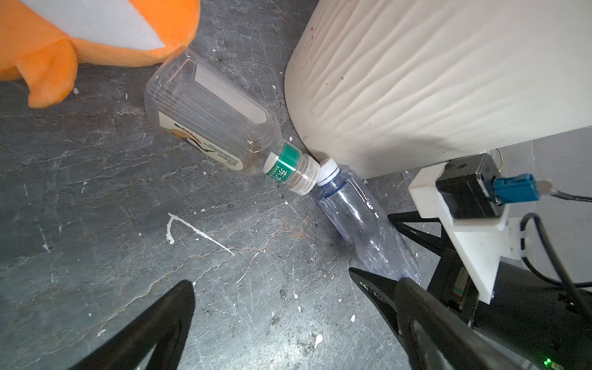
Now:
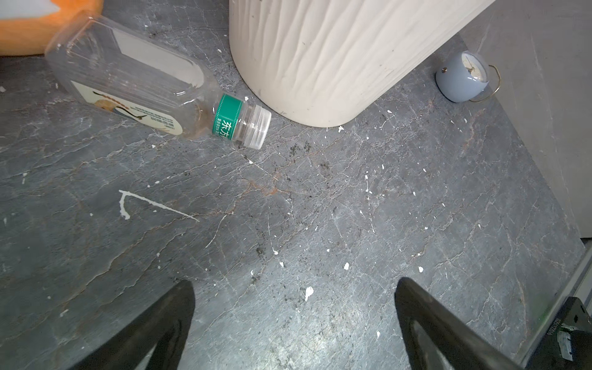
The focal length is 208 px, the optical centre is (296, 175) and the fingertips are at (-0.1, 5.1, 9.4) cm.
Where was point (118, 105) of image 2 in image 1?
[192, 138]
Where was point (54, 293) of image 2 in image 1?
[95, 310]
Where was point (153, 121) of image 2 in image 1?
[218, 157]
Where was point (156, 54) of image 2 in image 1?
[238, 100]
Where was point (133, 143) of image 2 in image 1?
[187, 167]
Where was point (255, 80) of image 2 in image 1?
[304, 127]
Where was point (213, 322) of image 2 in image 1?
[233, 359]
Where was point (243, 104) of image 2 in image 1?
[299, 155]
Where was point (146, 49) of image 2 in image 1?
[230, 94]
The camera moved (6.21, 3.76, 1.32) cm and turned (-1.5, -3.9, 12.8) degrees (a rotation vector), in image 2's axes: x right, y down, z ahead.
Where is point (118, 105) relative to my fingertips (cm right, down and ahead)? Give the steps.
In image 1: (192, 138)
Lens distortion: small
Corrected for the turn = (192, 138) rotated by (1.5, 3.9, -12.8) degrees = (203, 155)
Disparity in x = 203 − 118 = 85 px
Pixels from centre = 203 − 296 = -93 px
Depth = (focal length × move right − pixels from centre × move ahead) / disparity = (208 × 6.21 − (-93) × 1.32) / 85 = (1291.68 − (-122.76)) / 85 = 1414.44 / 85 = 16.6 cm
Right of the camera ≈ -14.2 cm
Down from the camera ≈ -5.2 cm
Offset = (right, down, depth) − fingertips = (-14.2, -5.2, 16.6) − (-0.1, 5.1, 9.4) = (-14.1, -10.3, 7.2) cm
Between the fingers? no
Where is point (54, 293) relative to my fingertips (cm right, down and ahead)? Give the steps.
In image 1: (95, 310)
Lens distortion: small
Corrected for the turn = (95, 310) rotated by (1.5, 3.9, -12.8) degrees = (155, 332)
Disparity in x = 155 − 54 = 101 px
Pixels from centre = 155 − 296 = -141 px
Depth = (focal length × move right − pixels from centre × move ahead) / disparity = (208 × 6.21 − (-141) × 1.32) / 101 = (1291.68 − (-186.12)) / 101 = 1477.8 / 101 = 14.6 cm
Right of the camera ≈ -17.1 cm
Down from the camera ≈ 7.8 cm
Offset = (right, down, depth) − fingertips = (-17.1, 7.8, 14.6) − (-0.1, 5.1, 9.4) = (-17.0, 2.7, 5.2) cm
Between the fingers? no
